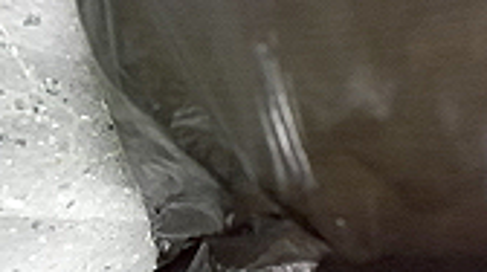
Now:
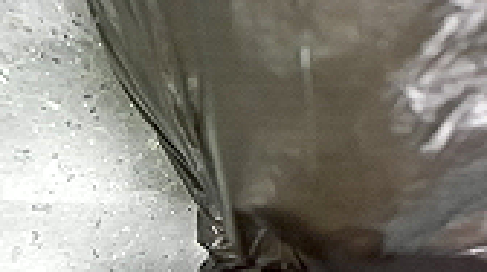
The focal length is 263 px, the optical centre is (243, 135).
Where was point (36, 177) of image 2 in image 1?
out of view
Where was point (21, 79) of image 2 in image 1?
out of view
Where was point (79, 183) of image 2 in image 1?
out of view
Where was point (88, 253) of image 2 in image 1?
out of view
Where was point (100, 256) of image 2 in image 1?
out of view
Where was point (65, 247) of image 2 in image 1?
out of view
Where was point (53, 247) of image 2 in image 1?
out of view
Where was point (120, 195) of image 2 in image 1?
out of view
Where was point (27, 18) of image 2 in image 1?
out of view
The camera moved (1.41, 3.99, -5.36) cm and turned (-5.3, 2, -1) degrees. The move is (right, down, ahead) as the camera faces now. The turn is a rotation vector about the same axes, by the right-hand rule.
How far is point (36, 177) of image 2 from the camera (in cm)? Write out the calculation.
In image 1: out of view, so can't triangulate
Depth by eye ≈ 18.0 cm
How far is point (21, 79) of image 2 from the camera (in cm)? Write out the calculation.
In image 1: out of view, so can't triangulate
Depth by eye ≈ 16.8 cm
